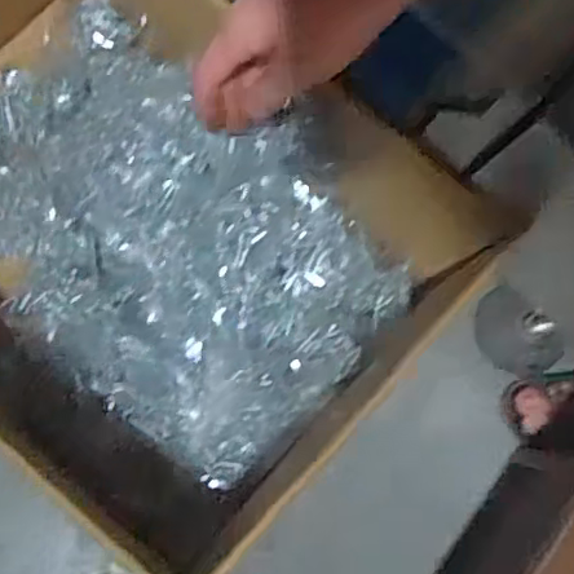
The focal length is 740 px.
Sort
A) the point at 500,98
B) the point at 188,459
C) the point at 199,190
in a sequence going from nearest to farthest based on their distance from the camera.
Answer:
the point at 500,98, the point at 199,190, the point at 188,459

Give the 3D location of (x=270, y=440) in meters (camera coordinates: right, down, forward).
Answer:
(-0.017, 0.140, 0.702)

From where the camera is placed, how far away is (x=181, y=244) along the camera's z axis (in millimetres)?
646

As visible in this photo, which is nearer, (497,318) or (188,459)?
(188,459)

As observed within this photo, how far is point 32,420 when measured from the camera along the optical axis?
661 mm

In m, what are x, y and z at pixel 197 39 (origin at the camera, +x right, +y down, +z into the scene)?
(-0.082, -0.226, 0.658)

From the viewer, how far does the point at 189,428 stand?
0.702 m

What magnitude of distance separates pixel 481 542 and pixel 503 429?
115 mm

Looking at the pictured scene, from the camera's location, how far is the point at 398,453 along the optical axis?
0.804 meters

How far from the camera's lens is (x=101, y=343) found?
0.696 m

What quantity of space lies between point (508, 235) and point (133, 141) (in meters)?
0.315

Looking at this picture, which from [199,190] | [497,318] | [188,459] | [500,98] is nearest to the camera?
[500,98]

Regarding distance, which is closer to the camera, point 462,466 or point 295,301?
point 295,301

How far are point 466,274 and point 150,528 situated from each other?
35.6cm

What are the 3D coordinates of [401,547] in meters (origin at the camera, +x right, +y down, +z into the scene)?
(0.113, 0.261, 0.789)

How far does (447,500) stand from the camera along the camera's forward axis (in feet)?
2.587

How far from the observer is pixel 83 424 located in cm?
67.6

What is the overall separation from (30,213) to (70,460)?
0.804 feet

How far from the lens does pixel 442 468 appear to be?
79.5cm

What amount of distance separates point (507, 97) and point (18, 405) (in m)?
0.479

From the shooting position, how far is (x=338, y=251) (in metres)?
0.673

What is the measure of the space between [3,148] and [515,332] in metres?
0.559
